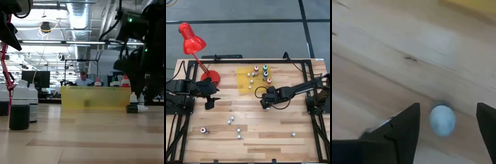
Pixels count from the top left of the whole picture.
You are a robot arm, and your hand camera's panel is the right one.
How broad is the pale bottle cap near (442, 119)?
=> 20mm
Estimate how far from the lens the pale bottle cap near (442, 119) is.
=> 109mm
